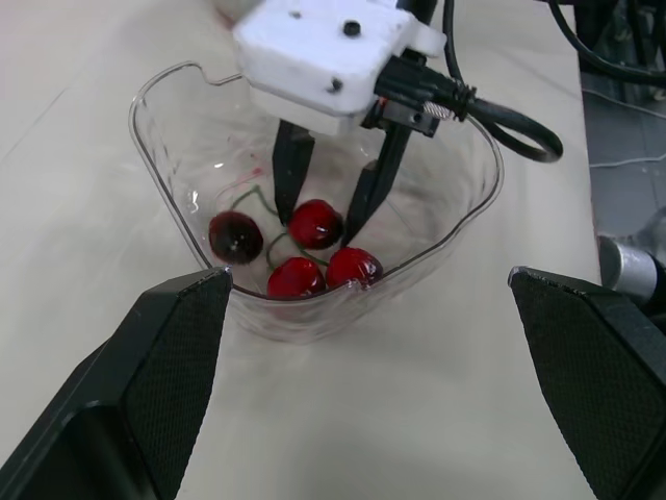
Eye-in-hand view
How much is the distance from pixel <393, 95> to pixel <594, 419> (cm)? Roughly is fine. 11
Taking depth into account, what's the distance between pixel <37, 243> and pixel <154, 341> (cm)? Roughly is fine. 23
Say whether pixel <281, 219> is located less than 40 centimetres from the camera that shot this. Write 1 for yes and 0 for no. 1
How far are pixel <195, 363> and pixel <281, 219> from each other (cm)? Roughly is fine. 17
Report the depth value at pixel <594, 419>. (Unit: cm) Roughly is fine. 7
